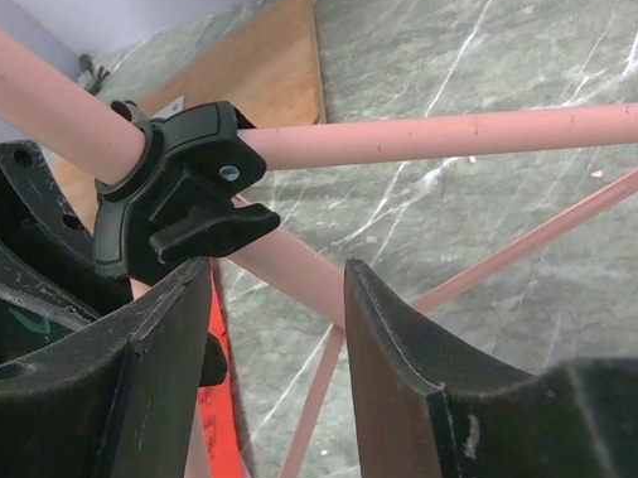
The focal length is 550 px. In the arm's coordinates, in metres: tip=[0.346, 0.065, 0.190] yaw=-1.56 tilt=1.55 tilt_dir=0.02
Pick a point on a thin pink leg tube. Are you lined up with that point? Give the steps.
Thin pink leg tube: pixel (328, 145)
Where the gripper would land if it went straight down: (507, 429)
Error right in the picture ≈ 0.018 m, ignoring height (the point only appears left of the landing spot because of the viewpoint)
Error up in the picture ≈ 0.038 m
Picture right, in the arm's axes = (cos(yaw), sin(yaw)) = (cos(-1.56), sin(-1.56)) = (0.011, -1.000)
Picture up, in the arm's axes = (-sin(yaw), cos(yaw)) = (1.000, 0.011)
Move = error right · picture right + error up · picture up = 0.018 · (0.011, -1.000) + 0.038 · (1.000, 0.011) = (0.038, -0.018) m
New position = tip + move = (0.346, 0.065) + (0.038, -0.018) = (0.384, 0.047) m
Length of the move = √(0.038² + (-0.018)²) = 0.042 m
Lined up (within 0.02 m)? 0.042 ≥ 0.02, so no
